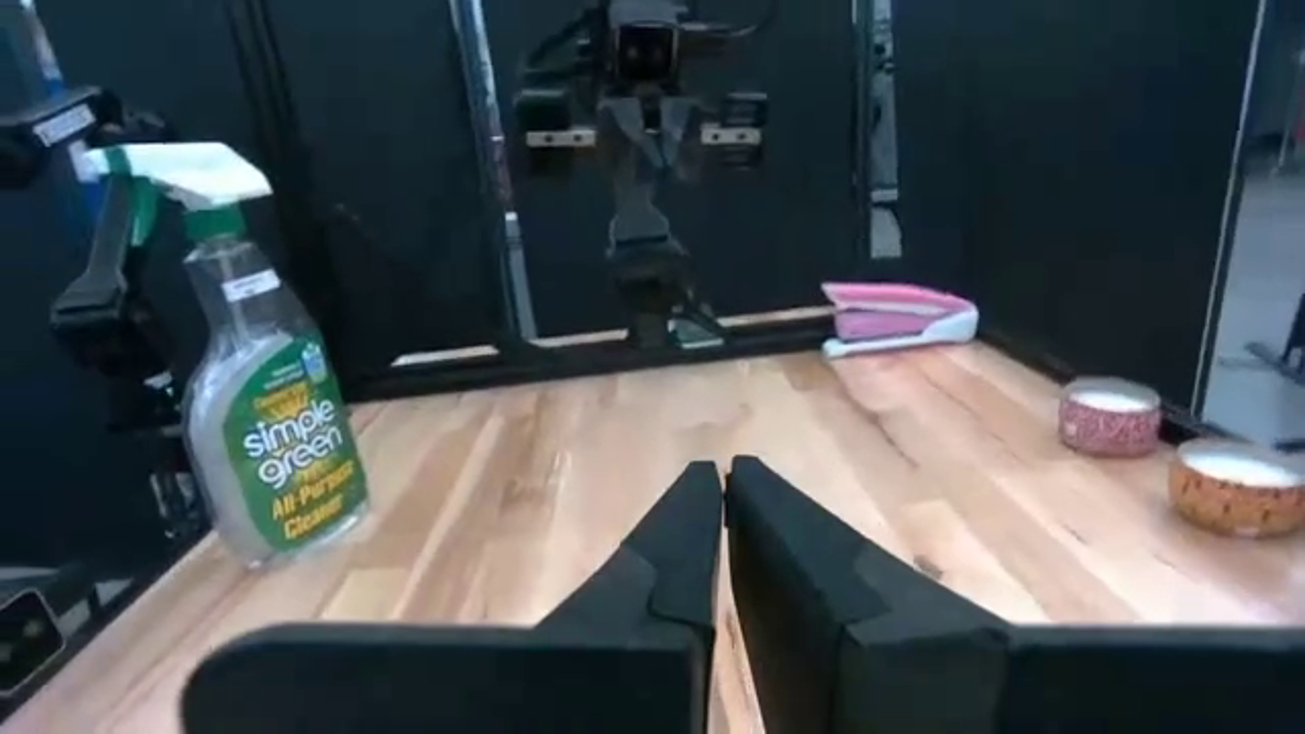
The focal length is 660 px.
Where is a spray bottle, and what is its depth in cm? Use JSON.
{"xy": [266, 414], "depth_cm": 43.0}
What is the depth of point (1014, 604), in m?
0.341
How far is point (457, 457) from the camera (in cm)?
59.2
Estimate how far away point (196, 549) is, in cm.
48.4
